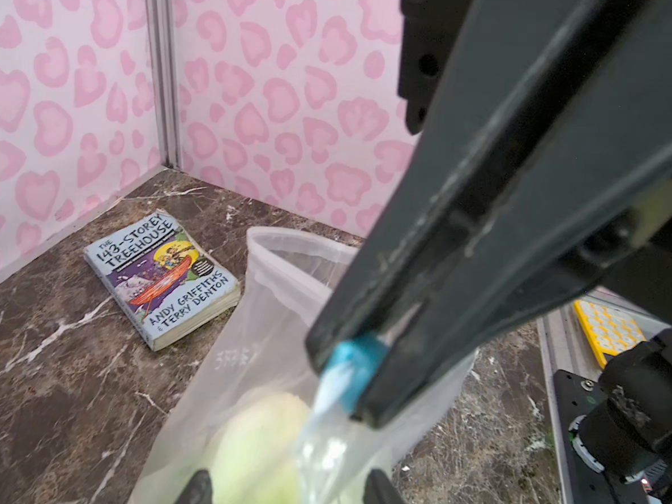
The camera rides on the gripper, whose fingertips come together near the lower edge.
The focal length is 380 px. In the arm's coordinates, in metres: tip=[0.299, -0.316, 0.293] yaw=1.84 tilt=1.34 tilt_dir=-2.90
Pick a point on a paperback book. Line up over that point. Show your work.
Paperback book: at (163, 277)
Spot straight below the gripper: (282, 492)
Gap right in the picture ≈ -0.132 m
Gap up in the picture ≈ 0.348 m
Picture right, in the arm's axes = (cos(yaw), sin(yaw)) = (cos(1.84), sin(1.84)) = (-0.266, 0.964)
Picture up, in the arm's axes = (-sin(yaw), cos(yaw)) = (-0.964, -0.266)
Move = gap right * picture right + gap up * picture up = -0.132 * (-0.266, 0.964) + 0.348 * (-0.964, -0.266) = (-0.300, -0.220) m
New position = tip + move = (0.299, -0.316) + (-0.300, -0.220) = (-0.001, -0.536) m
Length of the move = sqrt((-0.300)^2 + (-0.220)^2) = 0.372 m
Lined up to begin with (within 0.02 m)? 0.372 >= 0.02, so no
